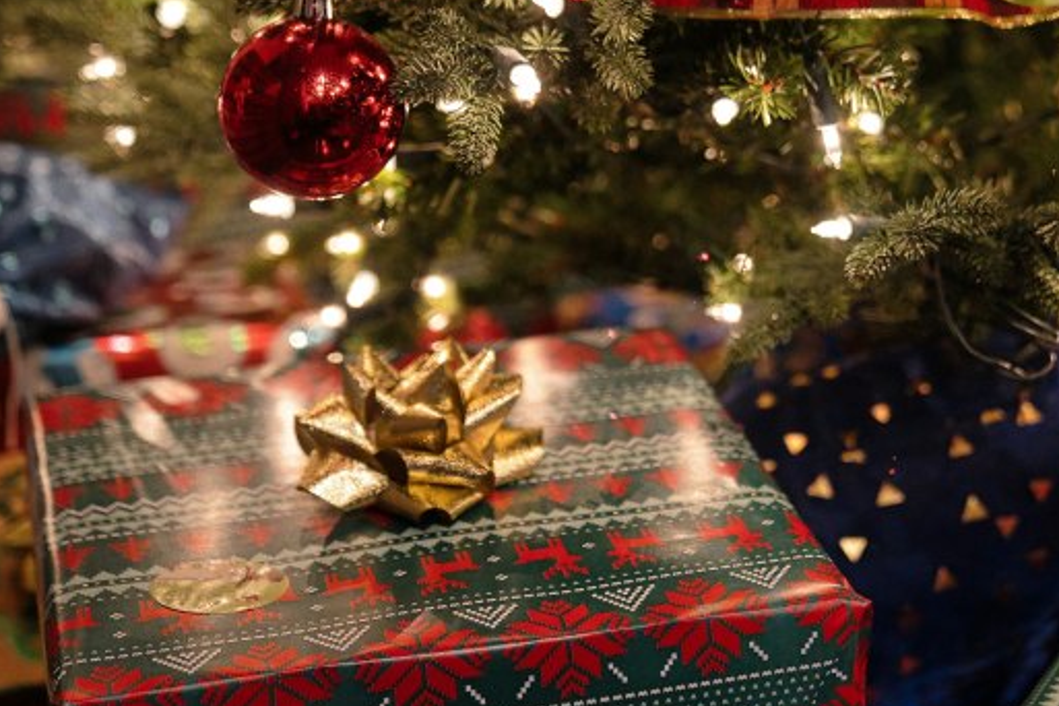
Prompt: Give the depth of the blue shiny gift wrap at pixel (985, 500) relative to the camera.
Response: 1272 mm

Prompt: Quick question, how long is the glitter bow at pixel (415, 434)?
Response: 99 mm

Prompt: the depth at the red bauble ornament at pixel (310, 102)?
Response: 1054 mm

Prompt: the depth at the glitter bow at pixel (415, 434)?
Response: 1164 mm

